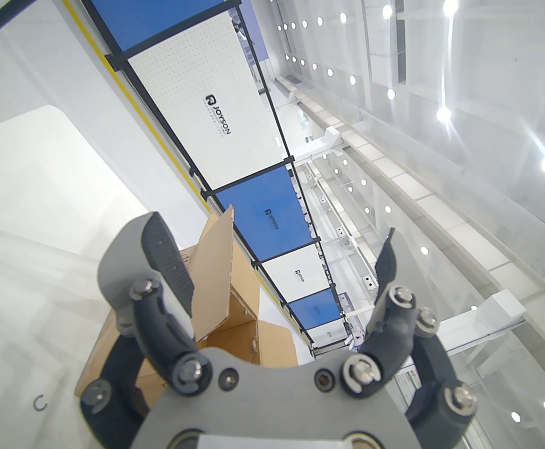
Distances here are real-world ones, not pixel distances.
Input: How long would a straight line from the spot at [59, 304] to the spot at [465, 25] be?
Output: roughly 16.0 feet
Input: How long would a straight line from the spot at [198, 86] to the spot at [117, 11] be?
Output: roughly 2.6 feet
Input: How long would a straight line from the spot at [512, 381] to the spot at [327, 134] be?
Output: roughly 25.0 feet
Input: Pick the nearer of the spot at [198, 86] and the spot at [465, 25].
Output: the spot at [198, 86]
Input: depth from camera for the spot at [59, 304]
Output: roughly 1.1 feet
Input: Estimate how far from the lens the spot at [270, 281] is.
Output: roughly 14.2 feet
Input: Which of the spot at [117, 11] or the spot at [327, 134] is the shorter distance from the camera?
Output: the spot at [117, 11]
